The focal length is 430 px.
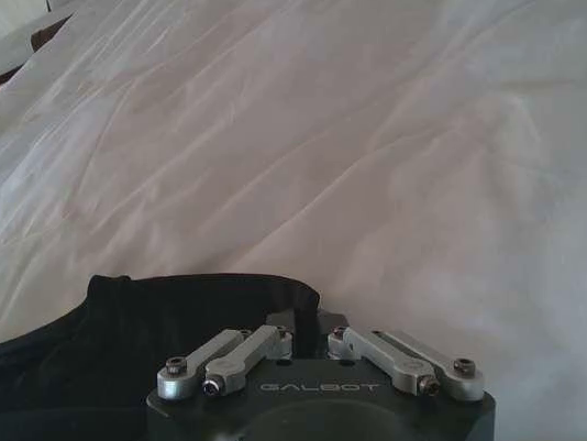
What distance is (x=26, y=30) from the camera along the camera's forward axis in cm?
305.6

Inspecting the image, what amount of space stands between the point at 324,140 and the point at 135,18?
0.641m

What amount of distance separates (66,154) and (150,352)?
1.102ft

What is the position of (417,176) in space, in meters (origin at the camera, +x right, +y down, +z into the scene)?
(0.076, -0.027, 0.267)

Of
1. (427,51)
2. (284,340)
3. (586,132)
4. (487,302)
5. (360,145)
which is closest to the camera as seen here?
(284,340)

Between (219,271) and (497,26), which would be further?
(497,26)

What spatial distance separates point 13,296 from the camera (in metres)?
0.347

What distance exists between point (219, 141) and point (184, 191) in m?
0.058

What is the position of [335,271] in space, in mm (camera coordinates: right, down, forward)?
(24, 28, 240)

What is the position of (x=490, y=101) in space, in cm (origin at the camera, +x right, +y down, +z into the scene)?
(12.7, -7.7, 28.0)

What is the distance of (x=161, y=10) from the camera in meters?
0.728

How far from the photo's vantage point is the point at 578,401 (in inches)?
6.11

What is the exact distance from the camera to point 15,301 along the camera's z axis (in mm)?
341

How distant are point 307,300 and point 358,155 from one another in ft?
0.401

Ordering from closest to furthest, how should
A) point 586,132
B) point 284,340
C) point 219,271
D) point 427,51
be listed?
point 284,340 < point 586,132 < point 219,271 < point 427,51

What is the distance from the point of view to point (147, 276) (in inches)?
11.64

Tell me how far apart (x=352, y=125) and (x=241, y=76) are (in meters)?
0.161

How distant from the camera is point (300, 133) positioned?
0.341m

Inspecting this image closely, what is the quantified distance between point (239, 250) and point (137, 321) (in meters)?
0.077

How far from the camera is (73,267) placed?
341mm

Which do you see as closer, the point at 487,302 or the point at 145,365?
the point at 487,302

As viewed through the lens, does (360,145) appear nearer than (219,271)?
No

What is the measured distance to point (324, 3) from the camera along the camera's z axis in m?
0.465
